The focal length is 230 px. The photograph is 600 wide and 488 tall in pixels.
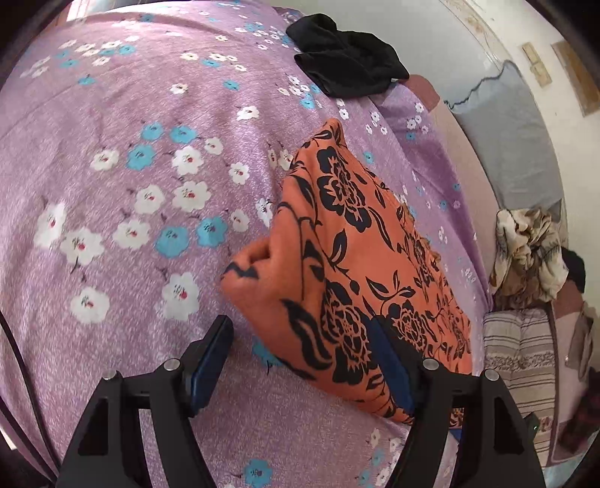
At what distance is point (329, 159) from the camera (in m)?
0.178

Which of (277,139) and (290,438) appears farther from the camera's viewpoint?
(277,139)

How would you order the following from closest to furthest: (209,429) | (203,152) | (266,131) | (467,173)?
(209,429)
(203,152)
(266,131)
(467,173)

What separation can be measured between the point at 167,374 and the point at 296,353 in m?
0.059

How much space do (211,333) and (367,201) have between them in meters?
0.172

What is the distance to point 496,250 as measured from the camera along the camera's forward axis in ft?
1.833

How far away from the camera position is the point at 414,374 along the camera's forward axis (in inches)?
2.67

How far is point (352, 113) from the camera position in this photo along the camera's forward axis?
361 millimetres

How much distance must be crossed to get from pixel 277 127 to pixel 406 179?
1.060ft

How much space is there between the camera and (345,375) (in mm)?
114

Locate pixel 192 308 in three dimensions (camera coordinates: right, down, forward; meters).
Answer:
(-0.052, 0.024, 0.102)

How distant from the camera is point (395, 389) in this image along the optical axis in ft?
0.245

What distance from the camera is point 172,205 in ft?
0.365

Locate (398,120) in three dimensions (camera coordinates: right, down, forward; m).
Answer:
(0.234, -0.326, 0.437)

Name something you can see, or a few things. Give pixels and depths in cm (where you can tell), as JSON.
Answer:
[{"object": "black garment", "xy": [345, 60]}, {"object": "orange floral garment", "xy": [348, 262], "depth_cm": 16.0}]

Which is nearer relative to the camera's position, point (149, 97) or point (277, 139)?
point (149, 97)

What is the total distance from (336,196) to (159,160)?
0.417 ft

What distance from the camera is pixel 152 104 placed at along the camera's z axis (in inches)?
4.59
